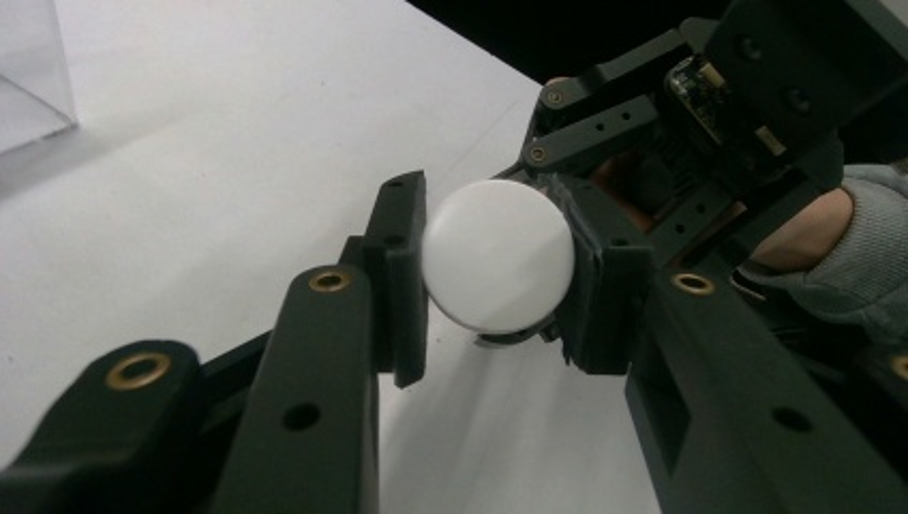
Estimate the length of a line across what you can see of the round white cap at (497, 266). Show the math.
Actual size ≈ 3.1 cm
Opposite edges: (497, 180), (497, 333)
Size in pixels = 333 − 180 = 153 px
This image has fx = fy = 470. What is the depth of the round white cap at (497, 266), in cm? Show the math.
Depth = focal length × actual size ÷ size in pixels = 470 × 3.1 ÷ 153 = 9.5 cm
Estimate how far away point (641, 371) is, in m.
0.084
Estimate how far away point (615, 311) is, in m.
0.087
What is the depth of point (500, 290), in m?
0.093
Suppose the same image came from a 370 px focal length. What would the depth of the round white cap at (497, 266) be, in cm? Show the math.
Depth = focal length × actual size ÷ size in pixels = 370 × 3.1 ÷ 153 = 7.5 cm
